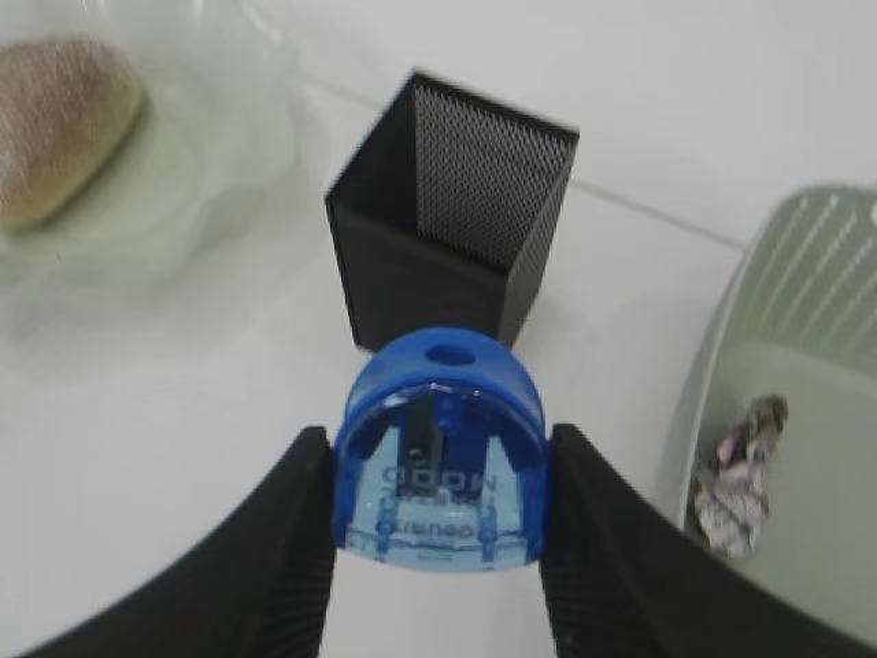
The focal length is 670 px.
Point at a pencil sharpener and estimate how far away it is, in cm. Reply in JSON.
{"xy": [441, 457], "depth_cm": 10.9}
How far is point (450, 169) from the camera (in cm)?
30.1
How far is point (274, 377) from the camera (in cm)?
32.4
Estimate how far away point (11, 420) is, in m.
0.313
